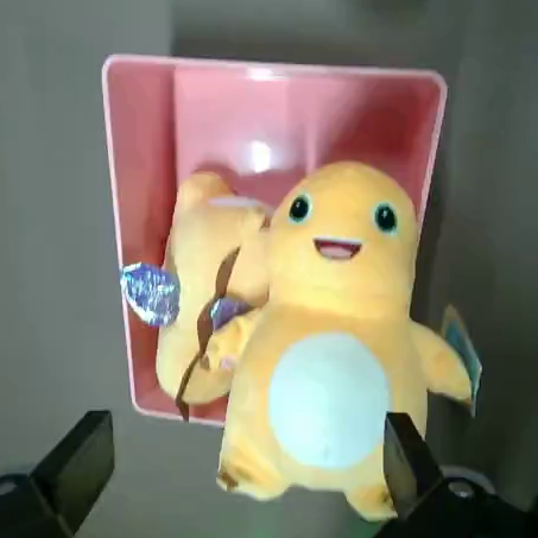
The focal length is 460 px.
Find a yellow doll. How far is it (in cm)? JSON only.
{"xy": [334, 355], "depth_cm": 28.9}
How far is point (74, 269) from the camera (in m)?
0.521
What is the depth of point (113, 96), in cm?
33.9
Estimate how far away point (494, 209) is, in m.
0.424
